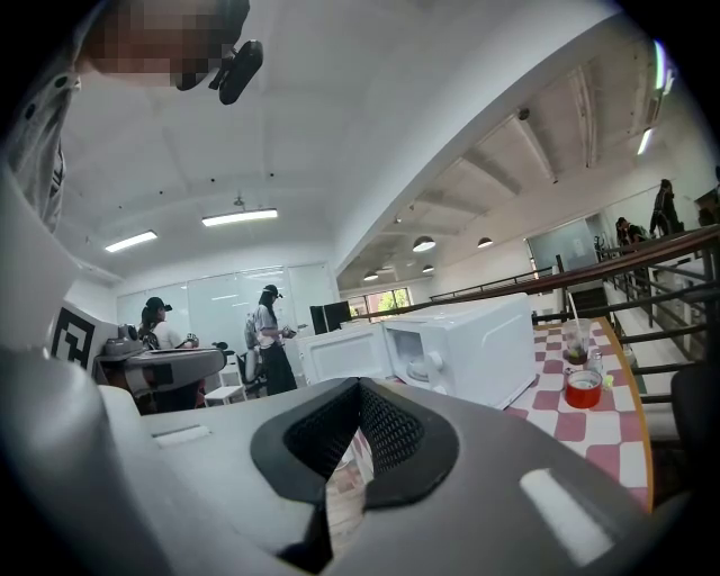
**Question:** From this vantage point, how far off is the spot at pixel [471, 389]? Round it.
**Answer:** 0.26m

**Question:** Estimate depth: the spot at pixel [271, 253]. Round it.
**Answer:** 3.39m

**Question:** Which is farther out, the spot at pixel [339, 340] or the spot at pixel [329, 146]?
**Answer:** the spot at pixel [329, 146]

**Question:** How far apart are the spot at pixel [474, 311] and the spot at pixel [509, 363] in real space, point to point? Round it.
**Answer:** 0.15m

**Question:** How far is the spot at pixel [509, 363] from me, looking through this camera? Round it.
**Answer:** 0.29m

